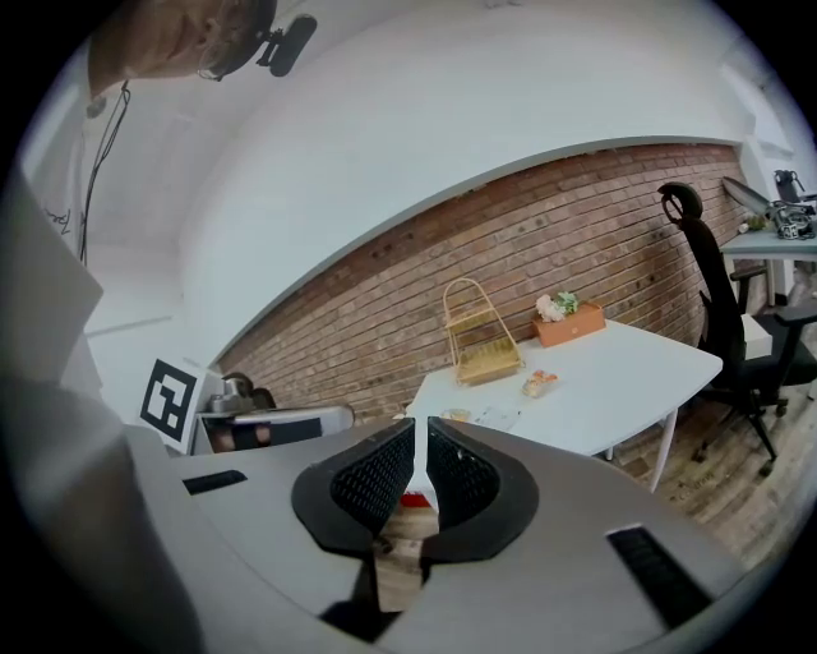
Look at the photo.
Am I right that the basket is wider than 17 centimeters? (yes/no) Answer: yes
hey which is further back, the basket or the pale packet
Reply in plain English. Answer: Looks like the basket.
